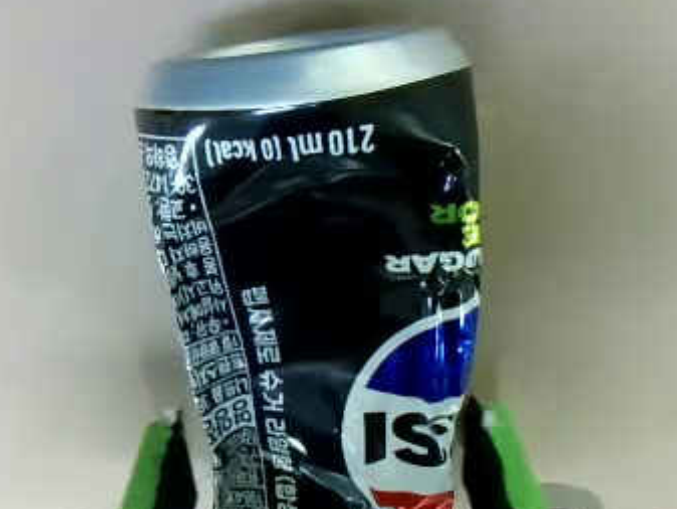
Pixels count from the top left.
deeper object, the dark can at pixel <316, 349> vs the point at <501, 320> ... The point at <501, 320>
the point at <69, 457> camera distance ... 172 mm
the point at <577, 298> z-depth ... 147 mm
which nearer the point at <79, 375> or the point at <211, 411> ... The point at <211, 411>
